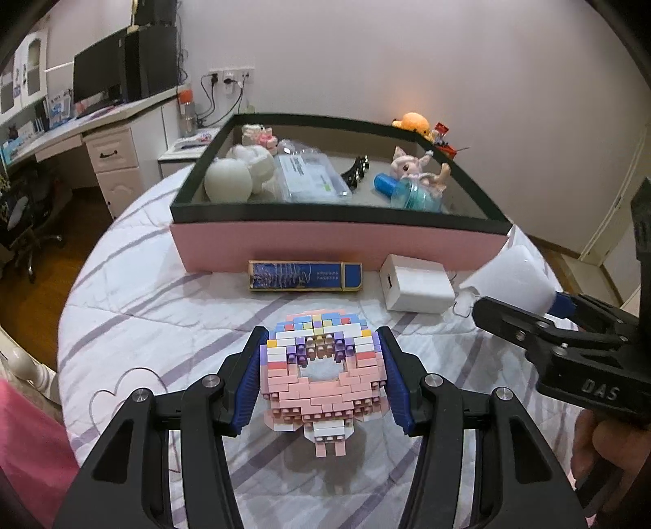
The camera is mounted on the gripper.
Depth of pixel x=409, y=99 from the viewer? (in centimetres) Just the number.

103

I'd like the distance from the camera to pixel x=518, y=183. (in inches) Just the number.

51

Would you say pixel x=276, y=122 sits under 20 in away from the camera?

Yes.

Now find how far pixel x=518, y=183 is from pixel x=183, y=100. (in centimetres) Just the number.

214

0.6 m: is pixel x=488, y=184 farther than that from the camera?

Yes.

